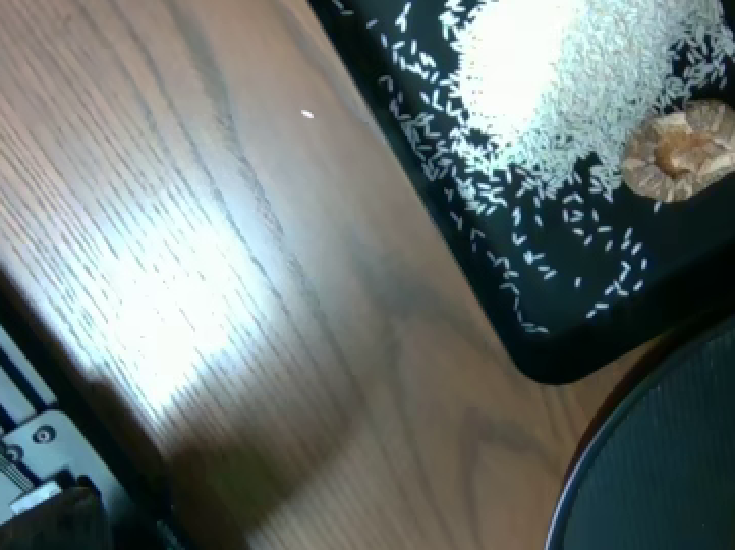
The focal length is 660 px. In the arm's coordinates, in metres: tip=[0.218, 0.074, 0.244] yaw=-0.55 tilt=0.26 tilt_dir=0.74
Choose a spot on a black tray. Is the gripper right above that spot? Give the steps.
Black tray: pixel (717, 237)
Where the gripper would land: (383, 251)
Offset right in the image ≈ 0.177 m
Offset up in the image ≈ 0.009 m
Image right, in the arm's axes = (cos(yaw), sin(yaw)) = (cos(-0.55), sin(-0.55)) = (0.853, -0.523)
Image up, in the arm's axes = (-sin(yaw), cos(yaw)) = (0.523, 0.853)
Move = offset right · image right + offset up · image up = 0.177 · (0.853, -0.523) + 0.009 · (0.523, 0.853) = (0.156, -0.085) m
Target = tip + move = (0.218, 0.074) + (0.156, -0.085) = (0.374, -0.011) m
Distance to move = √(0.156² + (-0.085)²) = 0.178 m
Lined up (within 0.02 m)? 0.178 ≥ 0.02, so no
